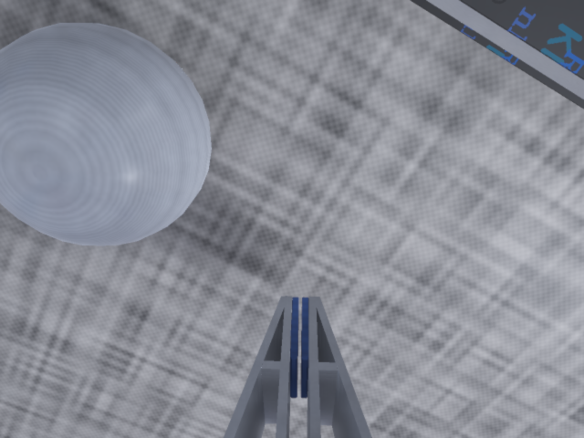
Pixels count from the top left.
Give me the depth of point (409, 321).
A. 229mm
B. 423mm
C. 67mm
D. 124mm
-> D
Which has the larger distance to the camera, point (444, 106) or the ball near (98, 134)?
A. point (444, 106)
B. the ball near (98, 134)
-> A
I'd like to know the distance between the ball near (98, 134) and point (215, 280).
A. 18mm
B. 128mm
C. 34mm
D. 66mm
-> D
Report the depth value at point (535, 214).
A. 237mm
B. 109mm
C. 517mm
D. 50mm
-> B
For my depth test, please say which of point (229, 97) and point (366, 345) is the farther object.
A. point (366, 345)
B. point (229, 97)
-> A
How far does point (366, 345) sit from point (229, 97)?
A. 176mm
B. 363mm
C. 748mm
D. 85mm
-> D
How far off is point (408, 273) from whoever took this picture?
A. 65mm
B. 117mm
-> B
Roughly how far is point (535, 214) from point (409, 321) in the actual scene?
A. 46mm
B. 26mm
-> A
